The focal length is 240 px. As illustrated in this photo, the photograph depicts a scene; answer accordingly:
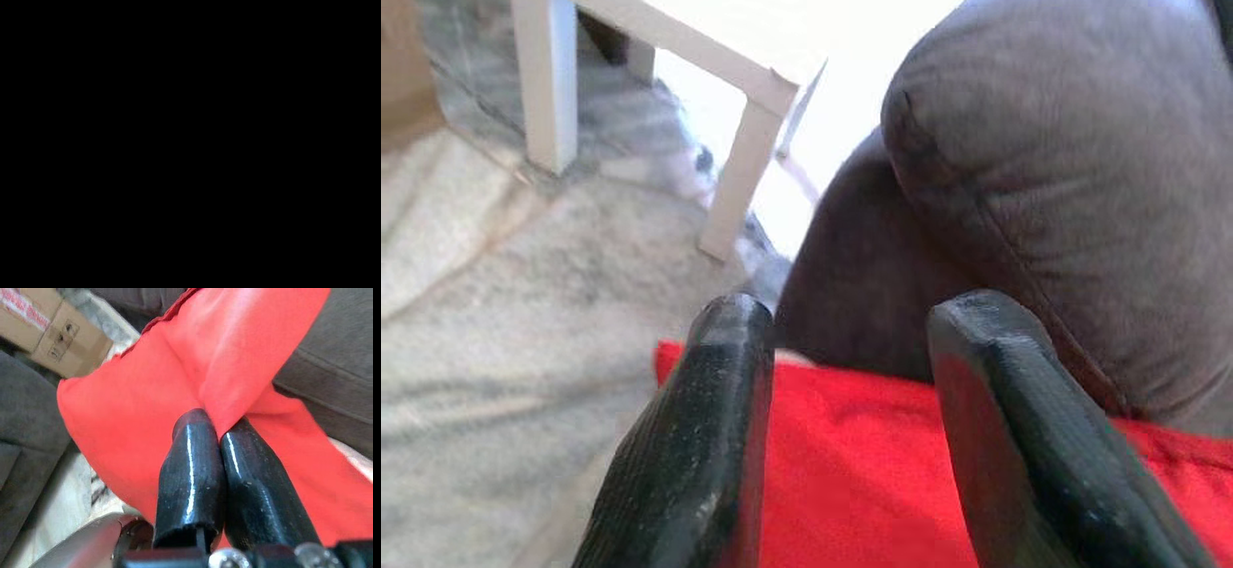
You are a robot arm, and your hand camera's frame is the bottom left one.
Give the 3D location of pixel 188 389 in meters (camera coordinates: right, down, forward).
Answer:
(0.001, -0.017, 0.111)

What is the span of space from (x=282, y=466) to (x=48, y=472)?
94.4 centimetres

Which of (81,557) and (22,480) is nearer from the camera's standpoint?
(81,557)

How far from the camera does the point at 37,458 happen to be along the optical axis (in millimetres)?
797

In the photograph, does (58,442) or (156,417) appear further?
(58,442)

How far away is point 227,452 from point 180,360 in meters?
0.073

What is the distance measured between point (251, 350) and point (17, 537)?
1.184 m

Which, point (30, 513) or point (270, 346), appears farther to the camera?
point (30, 513)

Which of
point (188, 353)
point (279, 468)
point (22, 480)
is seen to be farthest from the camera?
point (22, 480)

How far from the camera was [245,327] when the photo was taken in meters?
0.072

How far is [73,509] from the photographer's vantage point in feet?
2.845

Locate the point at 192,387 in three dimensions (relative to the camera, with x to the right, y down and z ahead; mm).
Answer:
(2, -18, 109)

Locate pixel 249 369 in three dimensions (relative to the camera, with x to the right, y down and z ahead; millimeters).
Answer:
(19, -17, 72)

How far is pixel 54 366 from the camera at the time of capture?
878 mm

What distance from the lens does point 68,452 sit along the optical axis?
2.953 feet

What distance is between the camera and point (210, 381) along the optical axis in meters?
0.079

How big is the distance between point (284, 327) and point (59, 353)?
0.975 m

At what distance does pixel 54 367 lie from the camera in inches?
34.62

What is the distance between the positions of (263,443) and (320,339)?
144 mm

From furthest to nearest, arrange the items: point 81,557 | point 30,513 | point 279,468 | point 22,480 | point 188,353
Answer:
1. point 30,513
2. point 22,480
3. point 81,557
4. point 188,353
5. point 279,468

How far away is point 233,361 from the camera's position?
7.2 cm

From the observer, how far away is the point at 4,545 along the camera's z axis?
824 mm

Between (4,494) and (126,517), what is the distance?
24.34 inches
